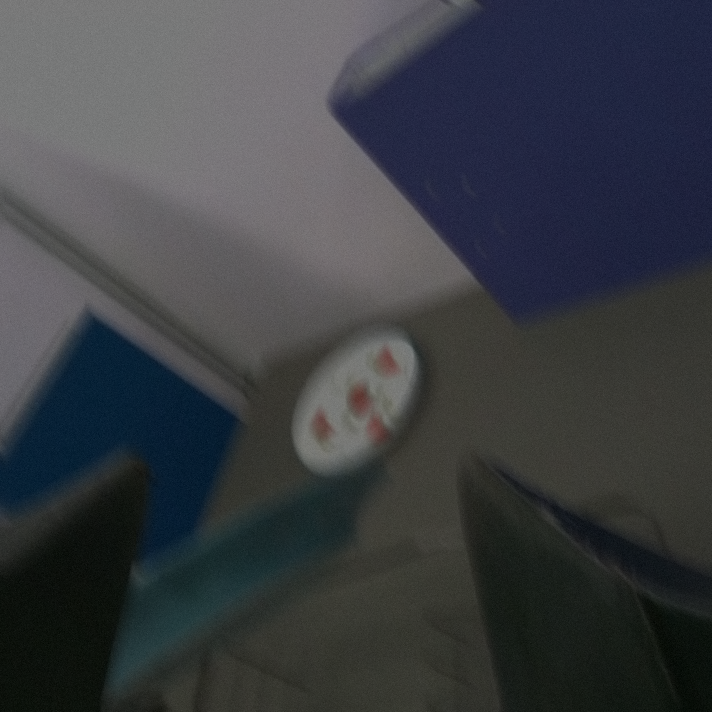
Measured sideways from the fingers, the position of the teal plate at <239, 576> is 2.6 centimetres to the left.
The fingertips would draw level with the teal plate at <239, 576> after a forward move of 1.5 centimetres.
